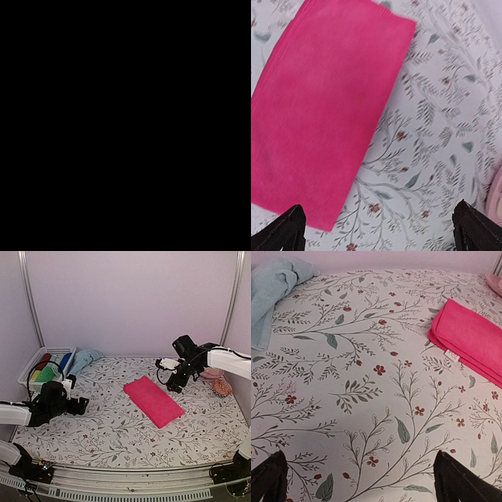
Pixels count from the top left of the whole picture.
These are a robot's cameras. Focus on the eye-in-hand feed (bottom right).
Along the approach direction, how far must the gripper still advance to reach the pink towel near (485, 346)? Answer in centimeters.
21.4 centimeters
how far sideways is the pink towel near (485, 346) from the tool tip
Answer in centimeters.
23.7 centimeters right
